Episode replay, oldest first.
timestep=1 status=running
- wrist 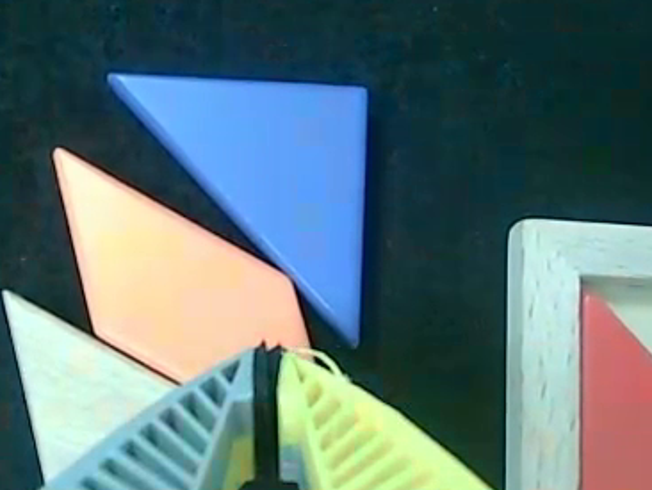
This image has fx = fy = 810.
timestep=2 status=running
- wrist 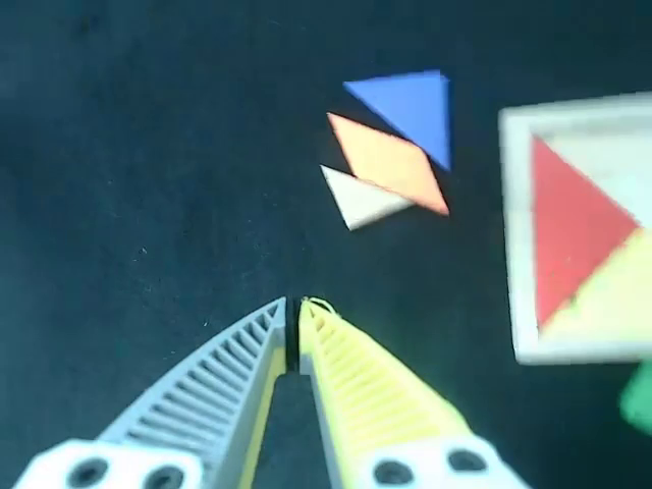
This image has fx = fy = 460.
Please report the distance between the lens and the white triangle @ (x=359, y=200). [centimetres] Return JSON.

{"result_cm": 23.9}

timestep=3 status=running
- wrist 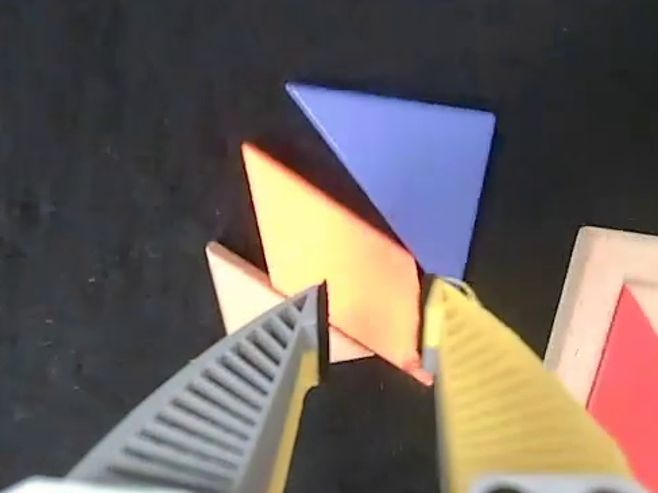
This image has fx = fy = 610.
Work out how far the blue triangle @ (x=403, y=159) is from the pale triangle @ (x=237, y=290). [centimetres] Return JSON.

{"result_cm": 5.1}

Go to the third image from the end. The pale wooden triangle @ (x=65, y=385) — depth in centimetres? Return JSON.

{"result_cm": 13.9}

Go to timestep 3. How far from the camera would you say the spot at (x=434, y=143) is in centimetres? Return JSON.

{"result_cm": 13.4}

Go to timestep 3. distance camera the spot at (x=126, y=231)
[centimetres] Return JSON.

{"result_cm": 15.1}

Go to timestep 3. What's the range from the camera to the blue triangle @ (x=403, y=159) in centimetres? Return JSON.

{"result_cm": 13.6}

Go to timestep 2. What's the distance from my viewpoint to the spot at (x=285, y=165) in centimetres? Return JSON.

{"result_cm": 24.4}

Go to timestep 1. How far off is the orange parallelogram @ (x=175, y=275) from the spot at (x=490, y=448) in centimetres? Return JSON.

{"result_cm": 6.4}

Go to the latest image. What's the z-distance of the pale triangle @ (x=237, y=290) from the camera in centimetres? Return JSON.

{"result_cm": 14.9}

